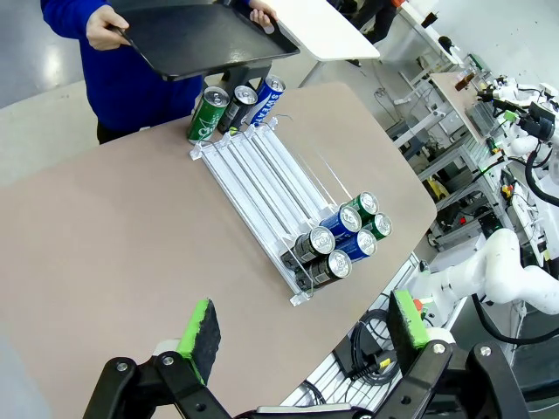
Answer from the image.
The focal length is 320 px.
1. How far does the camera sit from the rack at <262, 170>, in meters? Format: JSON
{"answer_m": 0.702}
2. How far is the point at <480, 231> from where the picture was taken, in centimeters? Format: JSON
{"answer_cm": 216.9}
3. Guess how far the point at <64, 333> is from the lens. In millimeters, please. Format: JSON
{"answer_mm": 390}
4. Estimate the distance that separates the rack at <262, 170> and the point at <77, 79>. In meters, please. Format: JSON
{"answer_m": 1.569}
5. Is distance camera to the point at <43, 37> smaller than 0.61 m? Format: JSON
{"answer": false}
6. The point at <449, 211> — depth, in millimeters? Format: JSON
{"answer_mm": 2440}
